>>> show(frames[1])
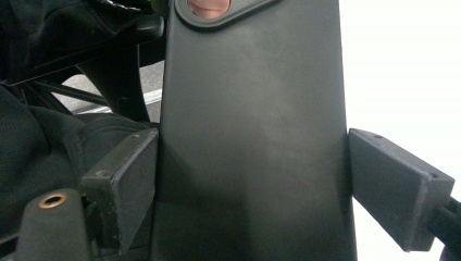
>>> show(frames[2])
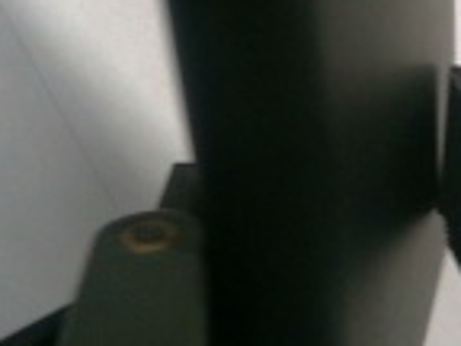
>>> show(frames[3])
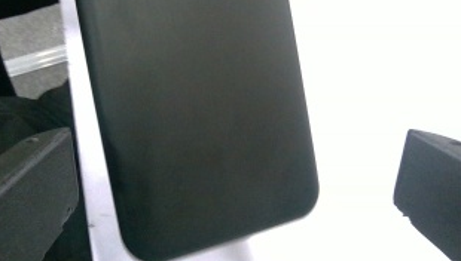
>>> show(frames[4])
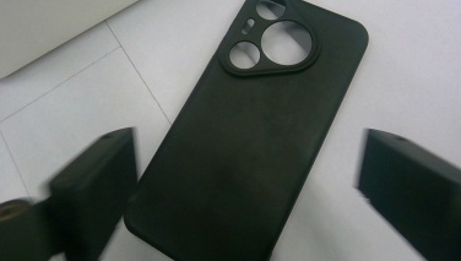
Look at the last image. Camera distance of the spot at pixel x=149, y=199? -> 13.9 cm
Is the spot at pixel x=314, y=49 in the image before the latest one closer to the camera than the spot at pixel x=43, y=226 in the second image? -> No
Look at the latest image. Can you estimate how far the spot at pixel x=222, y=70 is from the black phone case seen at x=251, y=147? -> 4.8 cm
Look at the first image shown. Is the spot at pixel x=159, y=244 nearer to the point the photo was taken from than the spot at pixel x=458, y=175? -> Yes
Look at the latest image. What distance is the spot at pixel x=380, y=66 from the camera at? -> 16.2 cm
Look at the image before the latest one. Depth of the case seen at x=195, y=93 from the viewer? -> 9.4 cm
